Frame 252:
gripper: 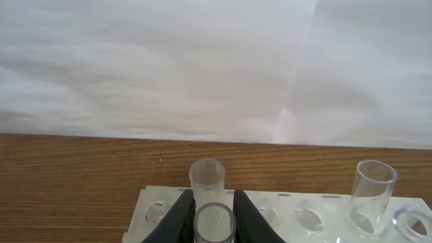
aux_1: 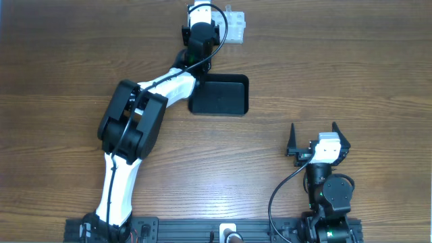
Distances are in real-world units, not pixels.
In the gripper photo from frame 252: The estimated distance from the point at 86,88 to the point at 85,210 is 139 millimeters.
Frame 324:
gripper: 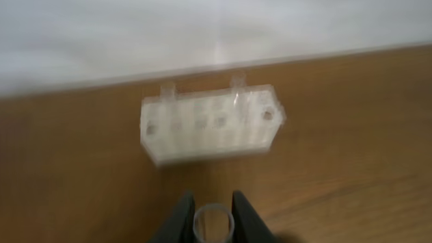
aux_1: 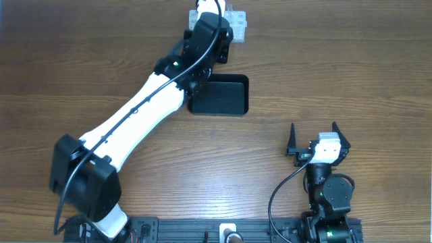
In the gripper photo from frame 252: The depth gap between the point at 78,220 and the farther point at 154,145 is 89 millimeters.
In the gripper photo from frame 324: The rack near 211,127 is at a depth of 279 millimeters.
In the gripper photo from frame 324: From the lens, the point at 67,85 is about 423 millimeters away.
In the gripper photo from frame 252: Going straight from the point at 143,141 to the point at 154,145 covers 18 millimeters.
